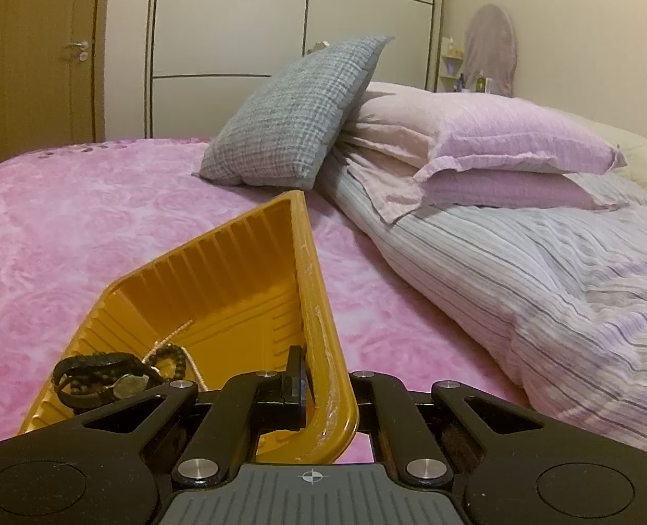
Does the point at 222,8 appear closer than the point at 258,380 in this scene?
No

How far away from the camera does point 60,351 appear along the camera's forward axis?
0.294m

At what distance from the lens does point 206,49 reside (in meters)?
1.870

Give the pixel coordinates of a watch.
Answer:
(128,385)

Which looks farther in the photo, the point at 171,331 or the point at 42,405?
the point at 171,331

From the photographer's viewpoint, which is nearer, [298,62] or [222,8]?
[298,62]

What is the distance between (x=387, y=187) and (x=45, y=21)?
2.266 meters

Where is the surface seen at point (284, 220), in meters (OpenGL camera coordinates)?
(-0.030, 0.032, -0.298)

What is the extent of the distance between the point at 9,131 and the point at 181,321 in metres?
2.326

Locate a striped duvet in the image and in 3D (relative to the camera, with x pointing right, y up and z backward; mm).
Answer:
(573, 278), at (241, -15, -319)

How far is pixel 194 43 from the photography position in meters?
1.835

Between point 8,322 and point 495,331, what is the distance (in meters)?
0.486

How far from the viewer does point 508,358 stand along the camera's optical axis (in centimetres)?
29.3

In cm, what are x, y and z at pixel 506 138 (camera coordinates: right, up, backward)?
(25.2, 17.0, -47.4)

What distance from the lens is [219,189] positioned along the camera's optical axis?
77.3 centimetres

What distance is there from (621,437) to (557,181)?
51.6 centimetres

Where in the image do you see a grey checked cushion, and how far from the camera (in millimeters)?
(297, 112), 649 millimeters

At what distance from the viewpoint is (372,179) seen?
59.5cm

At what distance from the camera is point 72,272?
1.421 feet

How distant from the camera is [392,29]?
2.109 meters
